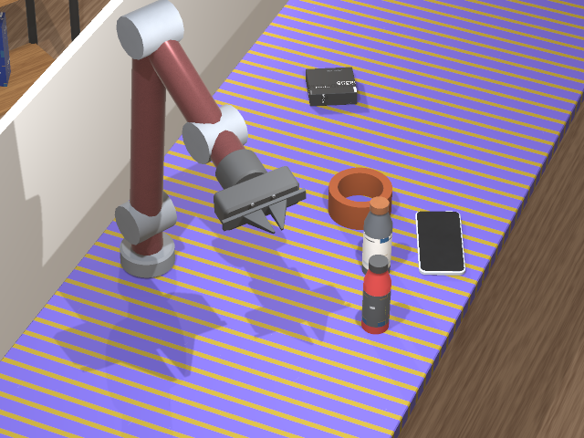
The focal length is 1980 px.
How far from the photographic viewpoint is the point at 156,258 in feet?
10.372

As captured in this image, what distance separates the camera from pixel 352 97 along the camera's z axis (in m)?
3.534

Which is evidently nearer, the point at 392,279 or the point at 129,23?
the point at 129,23

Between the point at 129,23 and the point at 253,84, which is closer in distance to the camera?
the point at 129,23

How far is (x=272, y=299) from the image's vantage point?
3.142 metres

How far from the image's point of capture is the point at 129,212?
10.189 ft

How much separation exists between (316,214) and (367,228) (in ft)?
0.639

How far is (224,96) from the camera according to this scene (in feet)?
11.677

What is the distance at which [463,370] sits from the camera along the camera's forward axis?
157.36 inches

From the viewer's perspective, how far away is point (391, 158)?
3.426 m

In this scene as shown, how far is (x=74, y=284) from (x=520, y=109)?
0.894 m

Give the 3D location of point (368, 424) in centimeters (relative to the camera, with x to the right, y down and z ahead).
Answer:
(11.3, 30.4, 293.3)

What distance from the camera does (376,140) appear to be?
3464 mm

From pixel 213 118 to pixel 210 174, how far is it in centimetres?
46.2

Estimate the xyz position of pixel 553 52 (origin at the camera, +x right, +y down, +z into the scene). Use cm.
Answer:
(48.5, -30.9, 367.8)

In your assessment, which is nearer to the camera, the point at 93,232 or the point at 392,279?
the point at 392,279

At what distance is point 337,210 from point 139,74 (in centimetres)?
50.3
